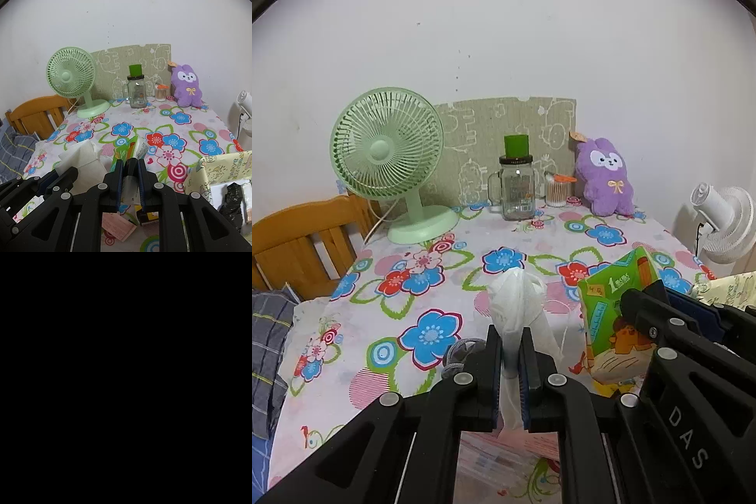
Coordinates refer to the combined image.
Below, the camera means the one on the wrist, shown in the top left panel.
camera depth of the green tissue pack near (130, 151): 4.7 inches
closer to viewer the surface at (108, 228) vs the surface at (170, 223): the surface at (170, 223)
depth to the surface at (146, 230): 5.6 inches
